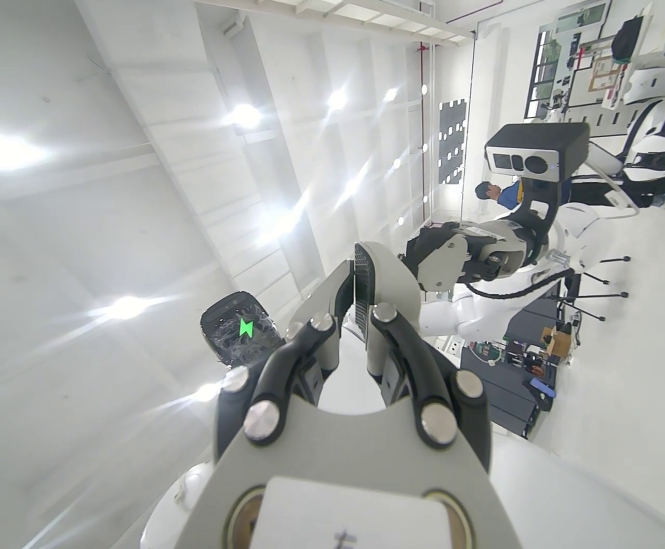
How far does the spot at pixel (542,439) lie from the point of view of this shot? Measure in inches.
approx. 144.2 inches
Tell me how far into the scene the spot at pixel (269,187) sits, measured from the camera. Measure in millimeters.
approx. 4794 millimeters
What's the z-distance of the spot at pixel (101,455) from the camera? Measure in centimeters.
approx. 349.1 centimeters
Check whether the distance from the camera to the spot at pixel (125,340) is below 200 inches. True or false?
true
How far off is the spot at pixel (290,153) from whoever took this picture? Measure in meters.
approx. 4.779 meters
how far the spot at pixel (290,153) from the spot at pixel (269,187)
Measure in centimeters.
approx. 82.5 centimeters
